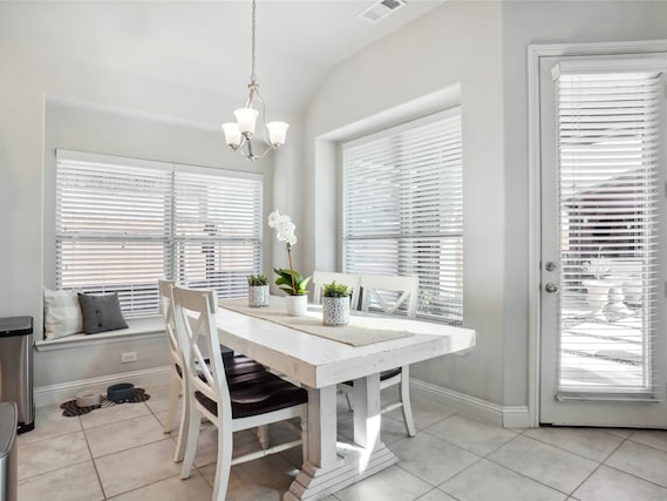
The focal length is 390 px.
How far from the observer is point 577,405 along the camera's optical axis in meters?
2.63

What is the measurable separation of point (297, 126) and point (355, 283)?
2.14 metres

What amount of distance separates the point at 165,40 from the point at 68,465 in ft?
10.3

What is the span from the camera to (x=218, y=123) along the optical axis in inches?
152

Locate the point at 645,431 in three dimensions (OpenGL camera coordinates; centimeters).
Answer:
(199, -115, -260)

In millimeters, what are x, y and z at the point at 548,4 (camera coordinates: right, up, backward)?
(1405, 1618, -2642)

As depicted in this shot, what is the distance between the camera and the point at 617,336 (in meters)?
2.56

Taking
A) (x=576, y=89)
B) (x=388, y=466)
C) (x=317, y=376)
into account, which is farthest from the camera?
(x=576, y=89)

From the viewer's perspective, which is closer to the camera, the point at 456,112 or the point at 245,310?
the point at 245,310

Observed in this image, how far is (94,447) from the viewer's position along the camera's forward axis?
231 cm

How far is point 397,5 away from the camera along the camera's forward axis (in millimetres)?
3032

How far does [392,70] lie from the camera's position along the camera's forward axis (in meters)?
3.40

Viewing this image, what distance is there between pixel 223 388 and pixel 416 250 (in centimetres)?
231

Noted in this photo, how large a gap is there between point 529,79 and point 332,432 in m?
2.51

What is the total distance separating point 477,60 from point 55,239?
3658mm

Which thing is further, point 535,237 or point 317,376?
point 535,237

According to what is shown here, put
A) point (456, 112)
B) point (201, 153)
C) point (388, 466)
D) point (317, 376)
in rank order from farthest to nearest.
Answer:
point (201, 153), point (456, 112), point (388, 466), point (317, 376)

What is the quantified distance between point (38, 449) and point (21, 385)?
489 mm

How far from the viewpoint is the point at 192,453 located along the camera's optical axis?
2.00 m

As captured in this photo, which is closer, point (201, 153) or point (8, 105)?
point (8, 105)

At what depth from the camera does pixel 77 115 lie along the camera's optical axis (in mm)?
3349

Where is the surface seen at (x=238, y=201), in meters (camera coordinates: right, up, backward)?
(-1.06, 0.55, -4.33)

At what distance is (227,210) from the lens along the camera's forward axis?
14.0ft
